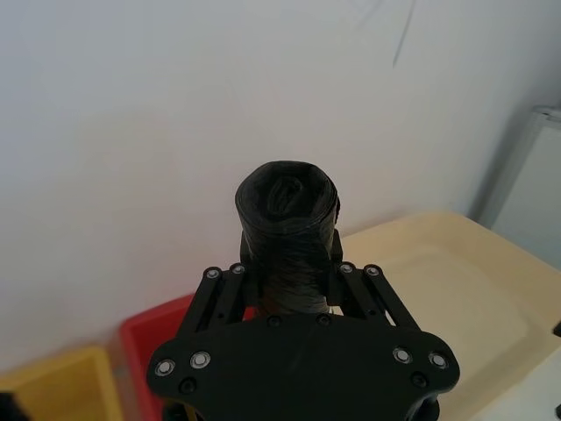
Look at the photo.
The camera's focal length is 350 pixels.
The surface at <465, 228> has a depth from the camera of 24.5 in.
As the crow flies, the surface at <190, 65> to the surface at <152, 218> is 5.5 in.
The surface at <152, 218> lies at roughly 12.6 in from the camera.
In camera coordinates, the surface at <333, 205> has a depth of 5.6 in.
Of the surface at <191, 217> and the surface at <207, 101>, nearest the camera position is the surface at <207, 101>.
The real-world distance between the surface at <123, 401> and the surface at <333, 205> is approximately 13.1 in.
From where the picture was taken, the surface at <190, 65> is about 10.8 in away.
